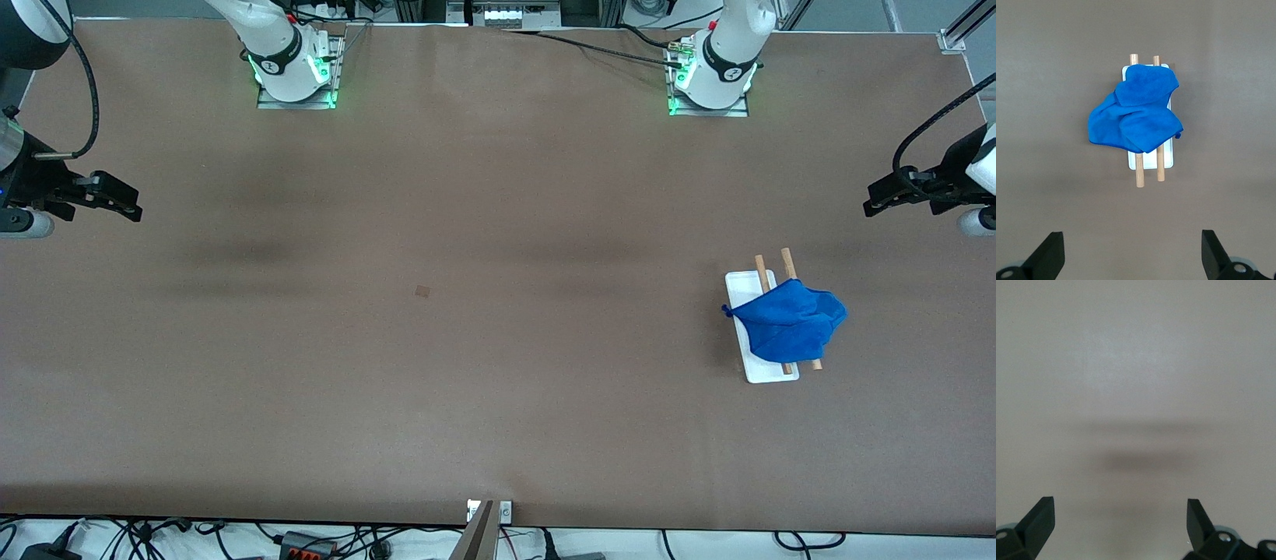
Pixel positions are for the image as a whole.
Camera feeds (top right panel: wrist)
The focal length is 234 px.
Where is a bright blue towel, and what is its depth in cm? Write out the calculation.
Position in the image: (1135, 116)
Edge pixels: (1135, 65), (1135, 152)
Span in pixels = 152 - 65 = 87 px
Physical span ~ 15.2 cm
Depth = focal length * physical span / span in pixels = 234 * 15.2 / 87 = 40.9 cm
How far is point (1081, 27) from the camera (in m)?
0.513
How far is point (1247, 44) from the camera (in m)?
0.517
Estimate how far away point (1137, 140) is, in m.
0.411
